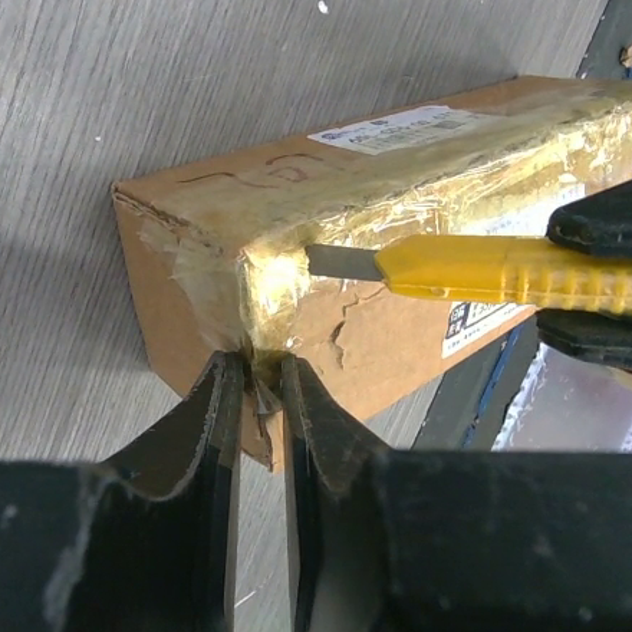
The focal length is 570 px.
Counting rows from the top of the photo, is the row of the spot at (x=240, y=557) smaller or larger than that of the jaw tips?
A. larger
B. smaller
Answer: A.
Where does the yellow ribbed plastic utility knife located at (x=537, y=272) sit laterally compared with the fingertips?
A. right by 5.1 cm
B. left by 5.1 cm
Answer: A.
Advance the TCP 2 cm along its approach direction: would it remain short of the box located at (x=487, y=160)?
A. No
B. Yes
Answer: B.
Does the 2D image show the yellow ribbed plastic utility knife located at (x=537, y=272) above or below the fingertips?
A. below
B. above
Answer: B.
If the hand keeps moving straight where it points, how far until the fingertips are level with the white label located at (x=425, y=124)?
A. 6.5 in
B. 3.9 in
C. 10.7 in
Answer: B.
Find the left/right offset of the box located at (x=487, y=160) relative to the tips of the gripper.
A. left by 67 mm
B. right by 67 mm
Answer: B.
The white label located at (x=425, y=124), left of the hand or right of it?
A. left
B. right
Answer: B.
